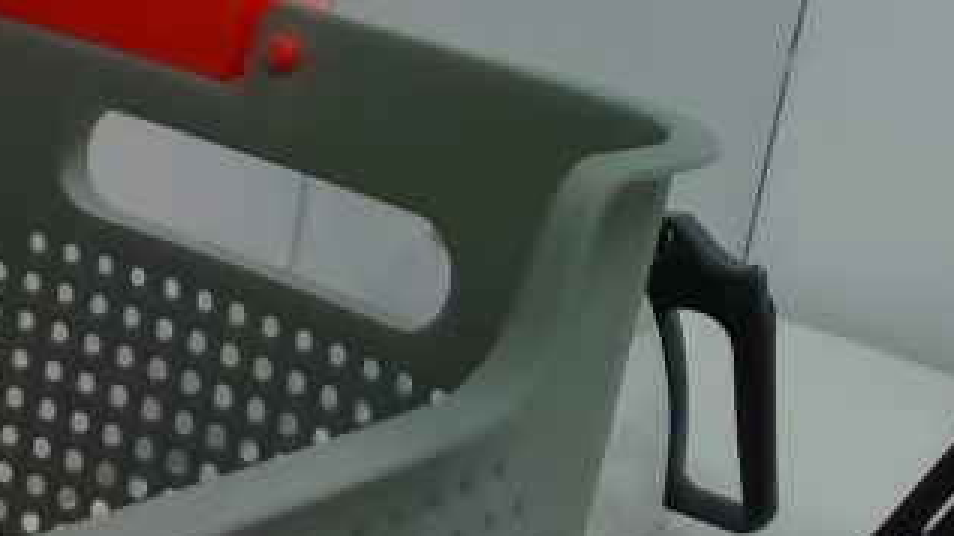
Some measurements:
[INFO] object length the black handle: 102mm
